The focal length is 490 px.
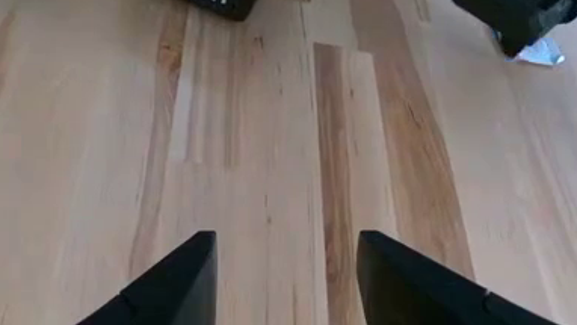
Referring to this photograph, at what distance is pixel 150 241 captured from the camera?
236 millimetres

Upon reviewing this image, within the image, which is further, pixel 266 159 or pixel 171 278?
pixel 266 159

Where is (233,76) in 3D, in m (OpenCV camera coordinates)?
(-0.035, -0.054, 0.308)

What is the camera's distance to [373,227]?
0.278 m

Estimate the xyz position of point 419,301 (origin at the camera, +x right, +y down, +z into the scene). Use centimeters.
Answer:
(2.0, 2.1, 7.7)

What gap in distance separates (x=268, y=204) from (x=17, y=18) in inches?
7.46

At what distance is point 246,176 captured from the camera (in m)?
0.272

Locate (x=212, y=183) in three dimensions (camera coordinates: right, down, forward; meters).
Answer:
(-0.042, 0.011, 0.263)

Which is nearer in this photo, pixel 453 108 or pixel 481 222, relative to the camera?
pixel 481 222

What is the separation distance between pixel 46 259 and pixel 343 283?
0.146 metres

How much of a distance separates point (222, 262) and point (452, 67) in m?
0.234

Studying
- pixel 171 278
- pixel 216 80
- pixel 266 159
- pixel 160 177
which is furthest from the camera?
pixel 216 80

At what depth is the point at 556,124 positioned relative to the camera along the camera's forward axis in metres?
0.370

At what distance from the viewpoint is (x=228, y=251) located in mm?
245

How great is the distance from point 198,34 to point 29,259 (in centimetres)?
17.6

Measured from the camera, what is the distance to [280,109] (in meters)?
0.304

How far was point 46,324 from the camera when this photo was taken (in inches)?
7.96

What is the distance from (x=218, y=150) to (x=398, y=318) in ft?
0.663

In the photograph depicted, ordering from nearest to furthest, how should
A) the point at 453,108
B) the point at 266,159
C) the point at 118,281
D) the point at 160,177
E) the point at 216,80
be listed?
the point at 118,281 < the point at 160,177 < the point at 266,159 < the point at 216,80 < the point at 453,108

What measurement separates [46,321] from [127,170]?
0.275ft

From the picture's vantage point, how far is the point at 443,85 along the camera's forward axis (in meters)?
0.359

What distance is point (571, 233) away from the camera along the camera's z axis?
1.044ft

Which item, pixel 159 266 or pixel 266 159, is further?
pixel 266 159
